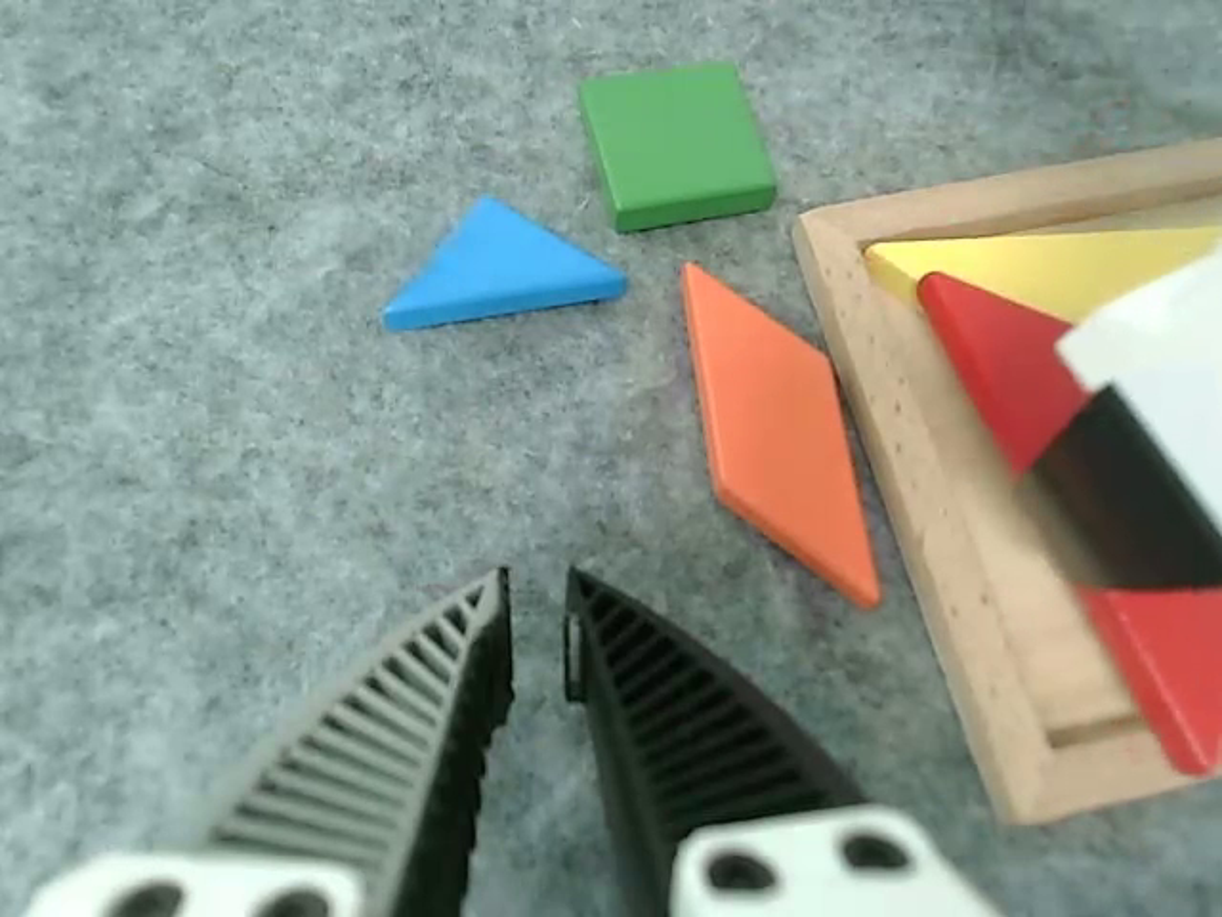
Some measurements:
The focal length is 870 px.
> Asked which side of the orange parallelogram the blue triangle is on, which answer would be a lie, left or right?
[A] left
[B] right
B
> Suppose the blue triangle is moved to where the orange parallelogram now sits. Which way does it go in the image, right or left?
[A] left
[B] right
B
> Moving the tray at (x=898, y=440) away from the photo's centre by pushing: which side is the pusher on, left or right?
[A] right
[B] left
B
